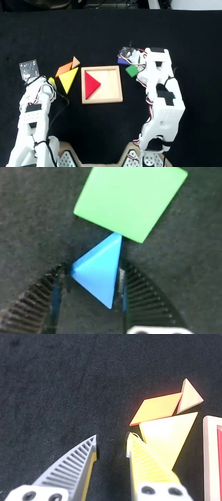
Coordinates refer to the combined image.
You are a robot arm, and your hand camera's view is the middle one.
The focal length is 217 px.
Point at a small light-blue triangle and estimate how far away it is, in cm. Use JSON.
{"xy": [99, 276], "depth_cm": 11.8}
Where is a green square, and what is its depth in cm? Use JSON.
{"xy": [129, 187], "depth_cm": 9.4}
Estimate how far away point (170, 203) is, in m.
0.10
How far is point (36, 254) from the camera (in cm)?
12.1
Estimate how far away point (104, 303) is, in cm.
12.6
